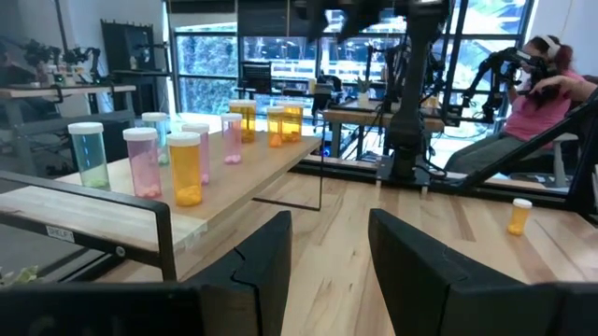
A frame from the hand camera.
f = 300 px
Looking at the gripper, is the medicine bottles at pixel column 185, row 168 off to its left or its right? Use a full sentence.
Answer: To bring the tool in line with the medicine bottles at pixel column 185, row 168, nudge it left.
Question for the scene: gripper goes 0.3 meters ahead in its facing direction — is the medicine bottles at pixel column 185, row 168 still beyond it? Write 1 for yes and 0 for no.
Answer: 0
